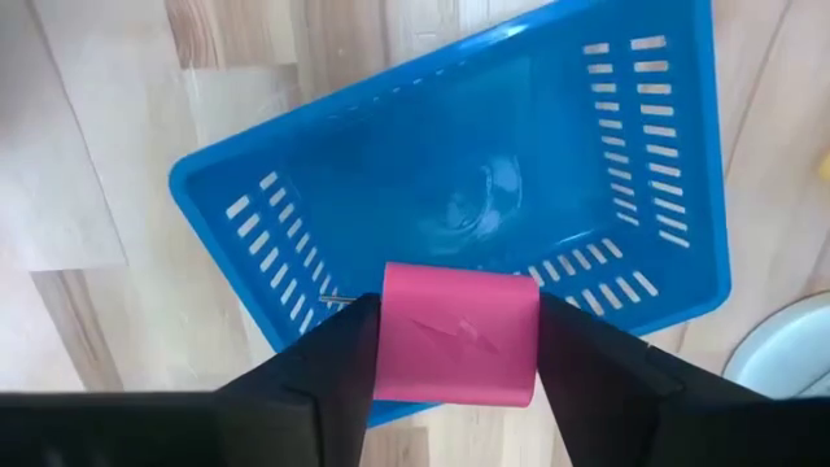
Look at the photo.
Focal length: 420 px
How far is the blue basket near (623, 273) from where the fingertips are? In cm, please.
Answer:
It's 9.5 centimetres.
